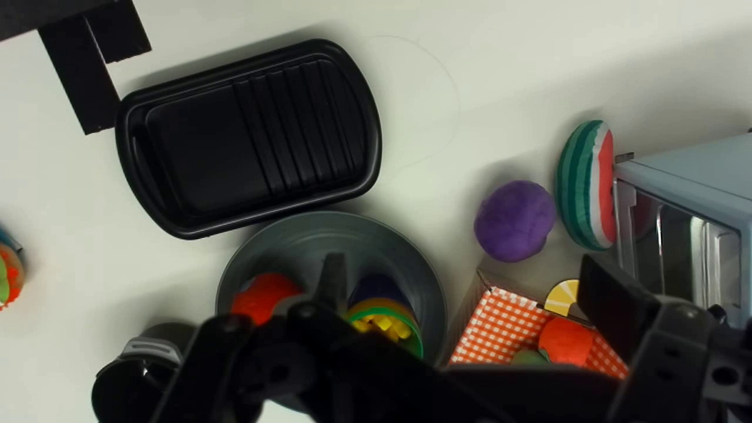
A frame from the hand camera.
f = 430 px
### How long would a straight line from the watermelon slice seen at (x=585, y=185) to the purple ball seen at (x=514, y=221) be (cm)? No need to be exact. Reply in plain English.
Going straight from the watermelon slice to the purple ball covers 8 centimetres.

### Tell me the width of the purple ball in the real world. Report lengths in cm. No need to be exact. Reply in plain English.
The estimated width of the purple ball is 7 centimetres.

